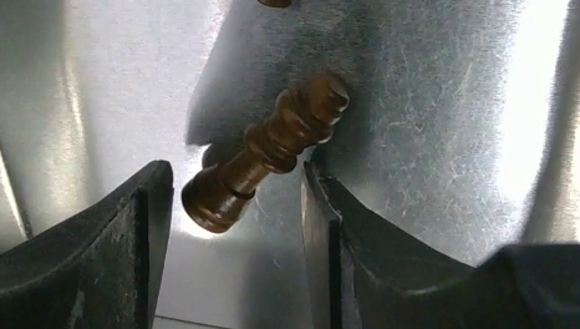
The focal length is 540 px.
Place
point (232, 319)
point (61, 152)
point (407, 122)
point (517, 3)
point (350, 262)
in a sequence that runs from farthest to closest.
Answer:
point (232, 319) → point (61, 152) → point (407, 122) → point (517, 3) → point (350, 262)

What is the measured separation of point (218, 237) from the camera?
176 millimetres

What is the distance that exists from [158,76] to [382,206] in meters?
0.07

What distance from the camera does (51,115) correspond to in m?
0.16

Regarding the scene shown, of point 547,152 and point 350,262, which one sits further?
point 547,152

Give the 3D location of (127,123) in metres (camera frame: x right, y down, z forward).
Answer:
(-0.049, -0.012, 0.160)

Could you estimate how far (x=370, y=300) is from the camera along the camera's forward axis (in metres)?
0.07

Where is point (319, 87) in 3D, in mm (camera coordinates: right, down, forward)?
(7, -19, 131)

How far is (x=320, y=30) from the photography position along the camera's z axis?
13.3cm

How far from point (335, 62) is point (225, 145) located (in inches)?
1.63

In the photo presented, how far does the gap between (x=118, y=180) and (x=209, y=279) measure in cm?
4.6

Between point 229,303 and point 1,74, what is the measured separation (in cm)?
10.5

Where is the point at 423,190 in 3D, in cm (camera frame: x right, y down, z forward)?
(3.6, 0.7, 15.2)

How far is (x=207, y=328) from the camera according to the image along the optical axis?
0.20m

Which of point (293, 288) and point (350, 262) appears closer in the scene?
point (350, 262)

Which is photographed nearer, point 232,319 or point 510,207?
point 510,207

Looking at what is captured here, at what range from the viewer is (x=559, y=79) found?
5.05 inches

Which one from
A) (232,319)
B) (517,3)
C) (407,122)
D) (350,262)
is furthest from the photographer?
(232,319)

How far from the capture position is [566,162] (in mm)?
139

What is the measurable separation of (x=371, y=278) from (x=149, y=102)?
0.10 m

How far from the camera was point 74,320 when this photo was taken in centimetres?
8.1

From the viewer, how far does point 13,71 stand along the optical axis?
0.16 m
